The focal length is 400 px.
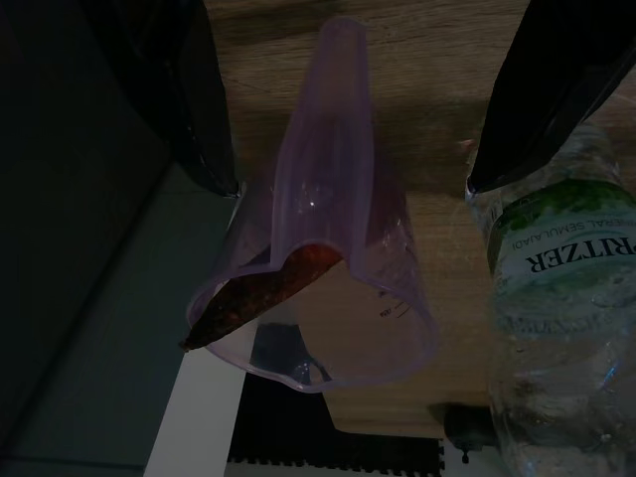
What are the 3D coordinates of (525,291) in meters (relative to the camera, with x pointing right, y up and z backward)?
(0.070, -0.016, -0.132)

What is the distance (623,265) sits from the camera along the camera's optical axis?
119mm

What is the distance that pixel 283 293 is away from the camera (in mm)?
173

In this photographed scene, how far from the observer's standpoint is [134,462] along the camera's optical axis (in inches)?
10.20

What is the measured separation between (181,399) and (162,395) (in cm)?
2.8

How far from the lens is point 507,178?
0.306 ft

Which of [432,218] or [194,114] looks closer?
[194,114]

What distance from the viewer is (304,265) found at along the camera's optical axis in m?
0.17

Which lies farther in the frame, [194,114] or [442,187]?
[442,187]

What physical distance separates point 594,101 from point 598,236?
7.5cm

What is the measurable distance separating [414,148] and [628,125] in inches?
3.72

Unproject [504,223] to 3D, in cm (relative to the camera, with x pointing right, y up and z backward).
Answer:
(7.3, 0.9, -15.2)

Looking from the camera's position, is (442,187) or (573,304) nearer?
(573,304)

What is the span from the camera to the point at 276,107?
192 millimetres

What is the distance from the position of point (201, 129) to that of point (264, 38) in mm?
111

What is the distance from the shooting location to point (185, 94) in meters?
0.07

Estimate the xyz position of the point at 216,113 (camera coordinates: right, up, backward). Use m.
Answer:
(-0.023, 0.030, -0.088)

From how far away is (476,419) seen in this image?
0.42 m

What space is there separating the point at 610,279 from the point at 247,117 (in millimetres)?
165

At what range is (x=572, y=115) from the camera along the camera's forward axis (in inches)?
2.81

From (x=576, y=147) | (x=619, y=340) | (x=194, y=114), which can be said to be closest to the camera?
(x=194, y=114)

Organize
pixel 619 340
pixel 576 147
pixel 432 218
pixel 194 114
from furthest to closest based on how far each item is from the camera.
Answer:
pixel 432 218 > pixel 576 147 > pixel 619 340 > pixel 194 114

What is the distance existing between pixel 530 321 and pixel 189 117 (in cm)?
11.8
